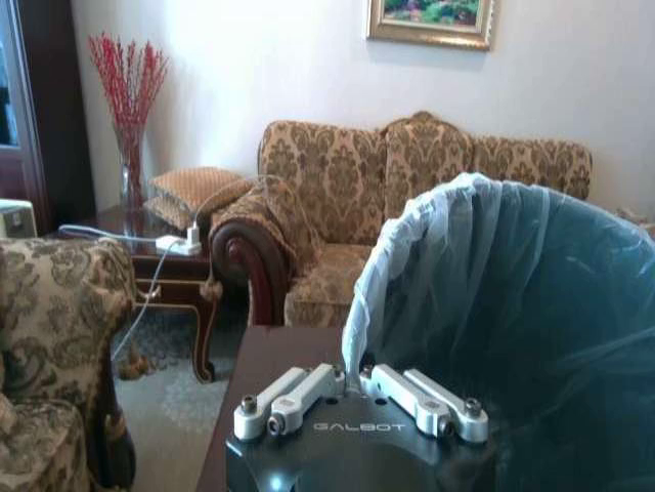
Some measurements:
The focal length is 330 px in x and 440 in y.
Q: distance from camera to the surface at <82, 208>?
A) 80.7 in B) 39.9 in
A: A
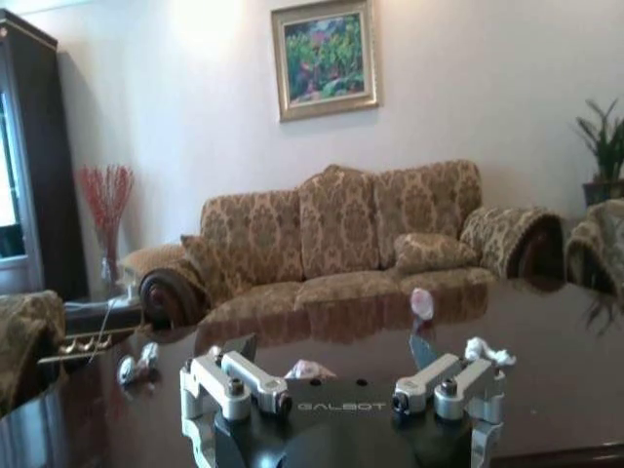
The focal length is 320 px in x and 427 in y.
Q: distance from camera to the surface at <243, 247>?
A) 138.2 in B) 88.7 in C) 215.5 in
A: B
